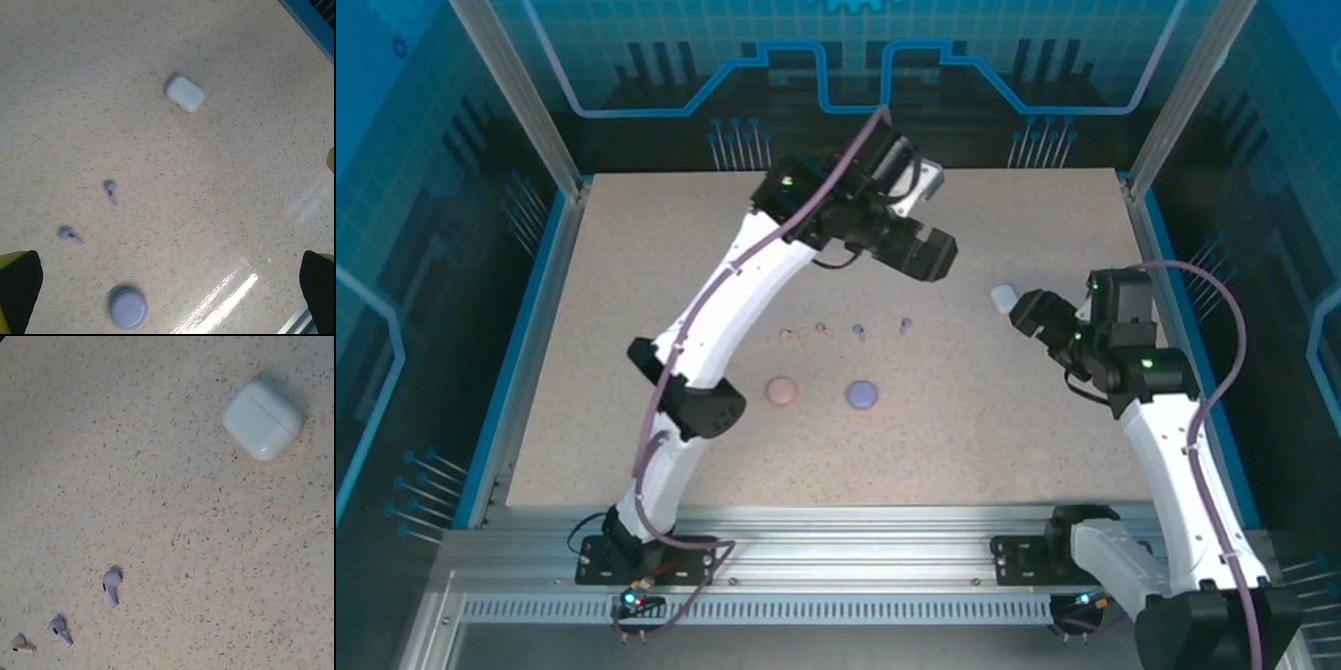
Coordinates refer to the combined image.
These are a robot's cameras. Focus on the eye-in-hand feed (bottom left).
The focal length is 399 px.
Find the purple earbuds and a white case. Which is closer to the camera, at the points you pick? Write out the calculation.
Purple earbuds: at (112, 582), depth ≈ 36.0 cm
White case: at (263, 419), depth ≈ 28.1 cm
Comparison: 28.1 < 36.0
Answer: white case
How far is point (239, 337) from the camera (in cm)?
32.5
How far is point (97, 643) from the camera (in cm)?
37.4
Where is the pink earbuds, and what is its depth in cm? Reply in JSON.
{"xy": [19, 643], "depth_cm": 42.7}
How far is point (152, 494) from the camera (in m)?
0.36
